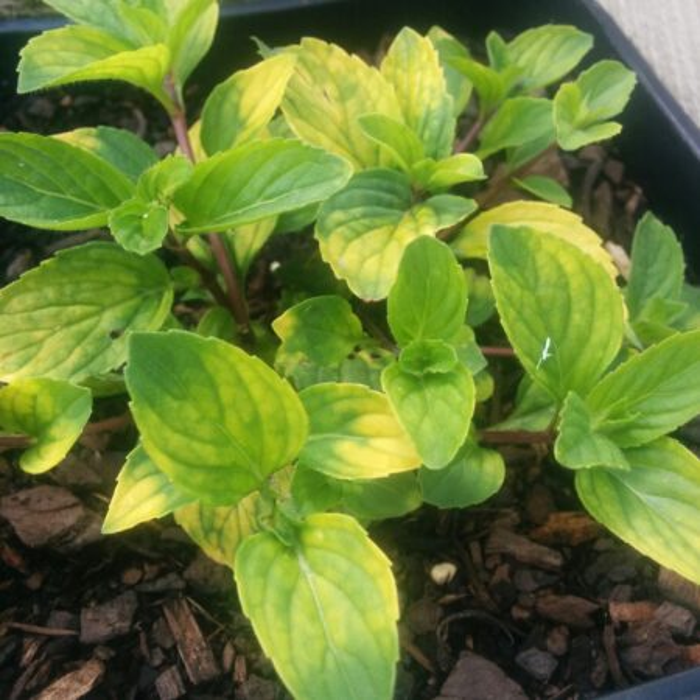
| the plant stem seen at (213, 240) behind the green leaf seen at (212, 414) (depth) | 2.9 inches |
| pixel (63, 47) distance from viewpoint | 14.7 inches |
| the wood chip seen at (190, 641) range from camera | 14.9 inches |
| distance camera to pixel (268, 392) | 12.2 inches |
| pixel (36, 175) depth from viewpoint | 13.5 inches |
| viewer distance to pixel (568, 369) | 13.8 inches |
